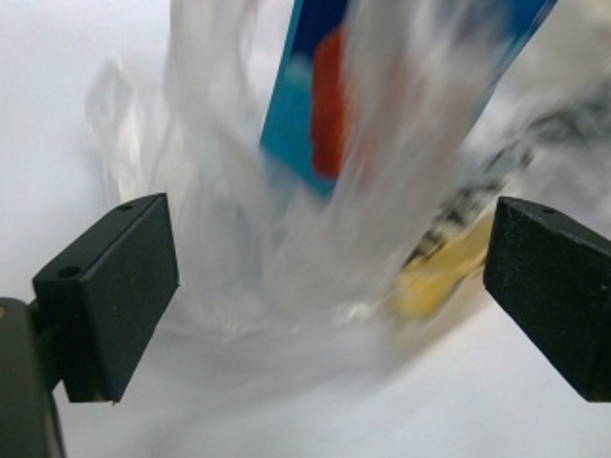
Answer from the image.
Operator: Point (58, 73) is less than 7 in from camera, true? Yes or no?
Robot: no
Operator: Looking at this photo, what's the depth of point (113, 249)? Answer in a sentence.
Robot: The distance from the camera to point (113, 249) is 3.0 in.
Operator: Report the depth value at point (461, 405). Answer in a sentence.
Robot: From the viewpoint of this photo, point (461, 405) is 7.2 in away.
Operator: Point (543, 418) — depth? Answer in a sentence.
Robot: Point (543, 418) lies at roughly 7.5 in from the camera.
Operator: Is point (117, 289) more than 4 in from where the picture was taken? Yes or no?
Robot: no
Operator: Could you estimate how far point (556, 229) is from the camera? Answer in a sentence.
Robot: The camera sees point (556, 229) at a depth of 3.3 in.
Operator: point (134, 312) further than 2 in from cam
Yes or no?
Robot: yes
